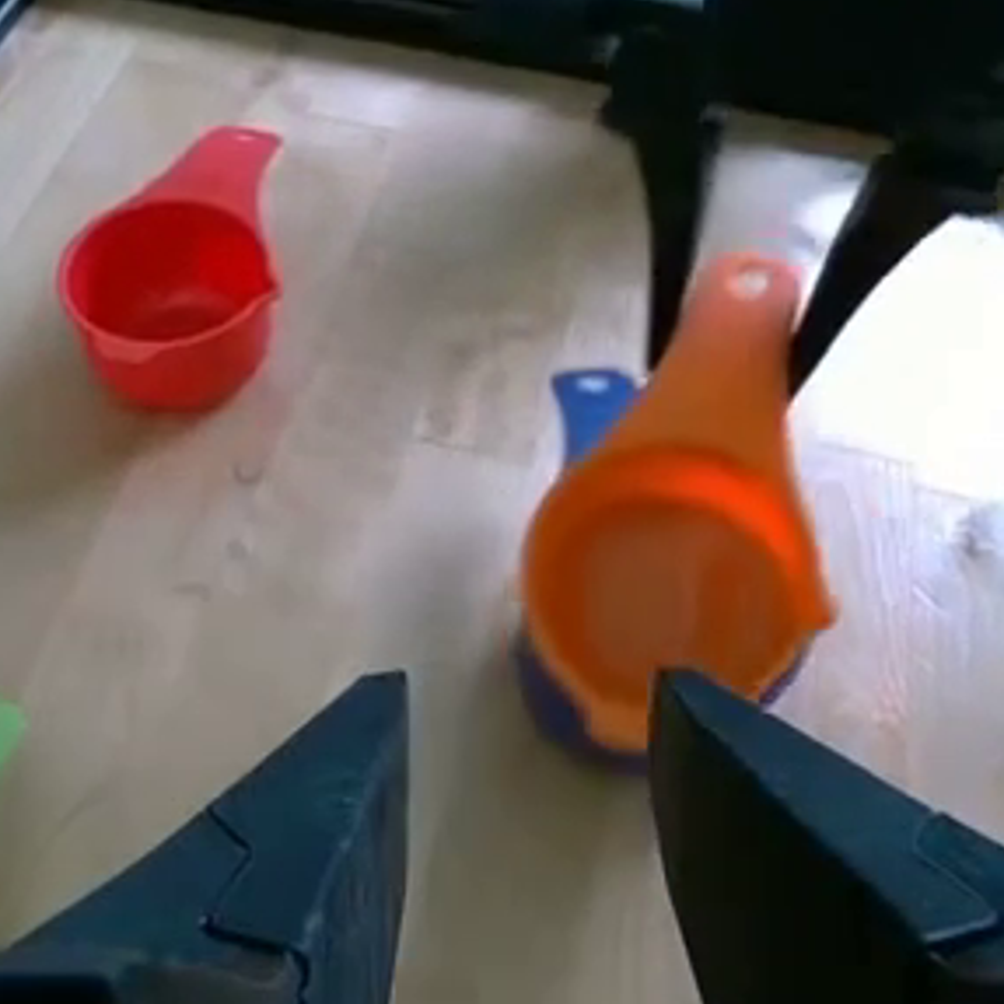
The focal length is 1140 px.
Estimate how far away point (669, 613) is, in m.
0.300
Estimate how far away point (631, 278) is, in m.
0.471
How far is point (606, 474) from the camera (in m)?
0.302
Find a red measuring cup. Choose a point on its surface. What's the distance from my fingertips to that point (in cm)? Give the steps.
Where the fingertips would meet: pixel (538, 740), depth ≈ 11.0 cm
Red measuring cup: pixel (169, 267), depth ≈ 42.9 cm
Ahead = object depth - fingertip depth = 42.9 - 11.0 = 31.9 cm
Right of the fingertips ≈ -11.0 cm
Down from the fingertips ≈ -12.3 cm
Total distance = sqrt(ahead^2 + right^2 + down^2) = sqrt(31.9^2 + (-11.0)^2 + (-12.3)^2) = 35.9 cm
